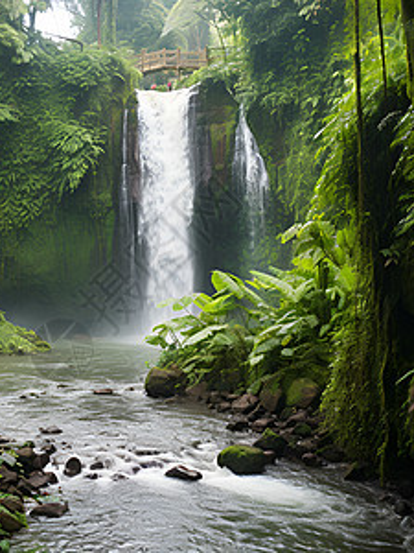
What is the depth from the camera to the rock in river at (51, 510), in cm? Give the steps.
Opposite edges: (30, 510), (69, 510)
Actual span across the view ≈ 36.5 cm
Span in pixels = 69 − 30 = 39 px
Focal length ≈ 570 px
Depth = focal length × actual span / span in pixels = 570 × 36.5 / 39 = 533.5 cm
